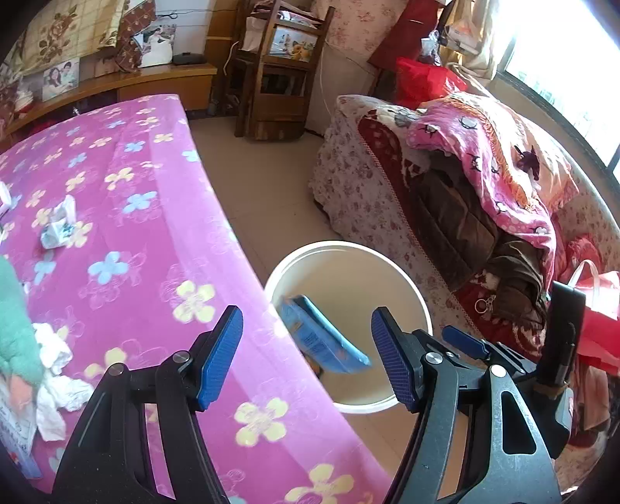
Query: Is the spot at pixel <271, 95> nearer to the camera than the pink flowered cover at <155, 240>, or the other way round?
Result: The pink flowered cover at <155, 240>.
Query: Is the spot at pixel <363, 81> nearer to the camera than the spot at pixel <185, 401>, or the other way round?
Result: The spot at pixel <185, 401>.
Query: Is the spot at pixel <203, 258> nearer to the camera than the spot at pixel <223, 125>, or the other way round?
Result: The spot at pixel <203, 258>.
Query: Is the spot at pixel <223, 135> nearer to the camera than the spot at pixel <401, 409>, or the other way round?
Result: The spot at pixel <401, 409>.
